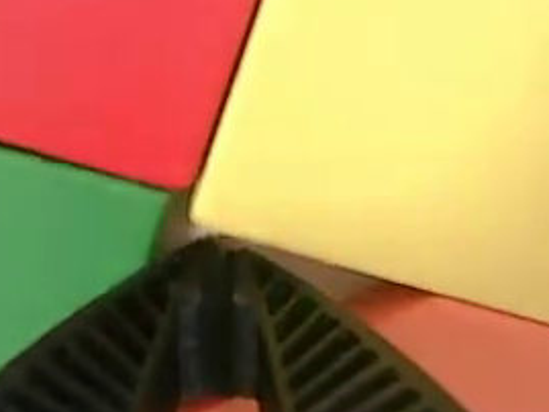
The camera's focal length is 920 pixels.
The surface at column 423, row 288 is at a depth of 11.9 centimeters.
Looking through the camera, the surface at column 211, row 333 is about 11.9 centimeters away.
The distance between the lens and the surface at column 154, row 221 is 11.4 centimeters.
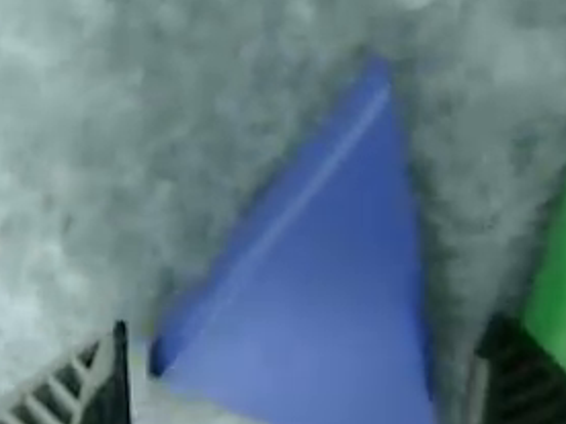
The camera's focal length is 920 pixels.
The blue triangle at column 318, row 302 is at a depth of 10.7 centimeters.
Looking through the camera, the surface at column 405, row 275 is about 10.6 centimeters away.
The distance between the lens and the surface at column 413, row 72 is 10.0 centimeters.
